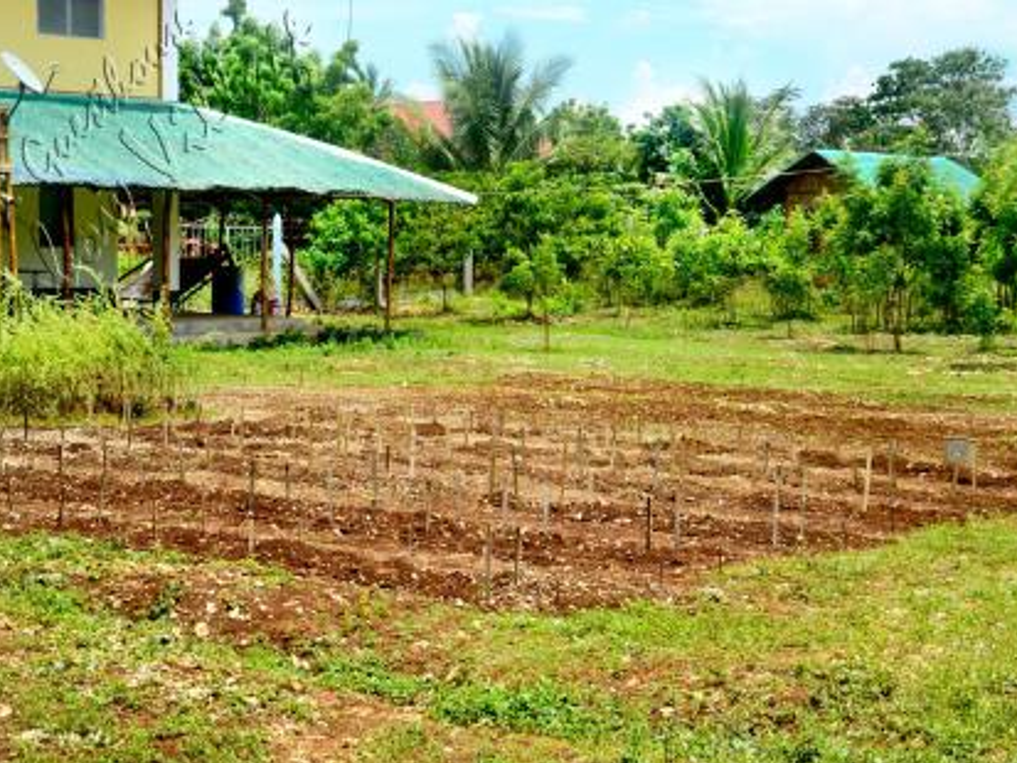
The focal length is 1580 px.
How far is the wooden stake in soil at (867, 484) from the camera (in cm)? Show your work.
Edge pixels: (869, 449), (863, 512)
Real span ≈ 39.5 cm
Apparent span = √((869 − 863)² + (512 − 449)²) = 63 px
Depth = focal length × real span / apparent span = 1580 × 39.5 / 63 = 990.6 cm
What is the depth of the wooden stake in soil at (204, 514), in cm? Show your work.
Edge pixels: (204, 489), (204, 538)
Real span ≈ 28.3 cm
Apparent span = 538 − 489 = 49 px
Depth = focal length × real span / apparent span = 1580 × 28.3 / 49 = 912.5 cm
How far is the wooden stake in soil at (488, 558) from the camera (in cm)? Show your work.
Edge pixels: (489, 527), (487, 600)
Real span ≈ 34.3 cm
Apparent span = √((489 − 487)² + (600 − 527)²) = 73 px
Depth = focal length × real span / apparent span = 1580 × 34.3 / 73 = 742.4 cm
